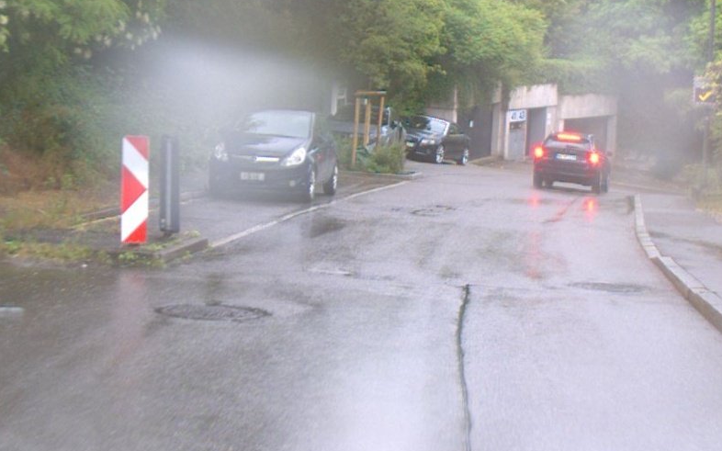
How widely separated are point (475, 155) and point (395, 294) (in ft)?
154

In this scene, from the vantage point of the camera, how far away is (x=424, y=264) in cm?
1550

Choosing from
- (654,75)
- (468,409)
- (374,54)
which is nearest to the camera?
(468,409)

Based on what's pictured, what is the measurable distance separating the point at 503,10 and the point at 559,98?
7540 mm

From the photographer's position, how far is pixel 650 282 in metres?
14.9

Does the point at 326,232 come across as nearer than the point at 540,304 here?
No

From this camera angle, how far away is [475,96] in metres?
57.4

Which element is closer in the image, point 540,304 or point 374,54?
point 540,304

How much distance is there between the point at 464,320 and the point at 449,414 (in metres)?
3.81

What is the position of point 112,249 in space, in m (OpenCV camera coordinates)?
(-2.41, 0.22, 14.52)

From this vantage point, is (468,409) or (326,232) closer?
(468,409)

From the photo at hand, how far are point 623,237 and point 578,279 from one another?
6.82 meters

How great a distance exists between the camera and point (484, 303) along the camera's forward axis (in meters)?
12.4

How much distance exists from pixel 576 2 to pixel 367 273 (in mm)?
55913

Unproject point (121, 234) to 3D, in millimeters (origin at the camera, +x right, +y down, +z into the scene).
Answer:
(-2302, 80, 14405)

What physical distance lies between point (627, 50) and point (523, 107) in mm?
8439

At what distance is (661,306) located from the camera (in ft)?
41.5

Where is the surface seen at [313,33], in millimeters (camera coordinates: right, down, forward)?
(-1210, -4697, 37813)

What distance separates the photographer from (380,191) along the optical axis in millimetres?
27834

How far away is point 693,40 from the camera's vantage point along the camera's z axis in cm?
6663

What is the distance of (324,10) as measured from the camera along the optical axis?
122 ft

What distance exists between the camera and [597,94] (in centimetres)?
6789

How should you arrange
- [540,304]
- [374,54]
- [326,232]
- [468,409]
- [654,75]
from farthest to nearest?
[654,75] > [374,54] > [326,232] > [540,304] > [468,409]
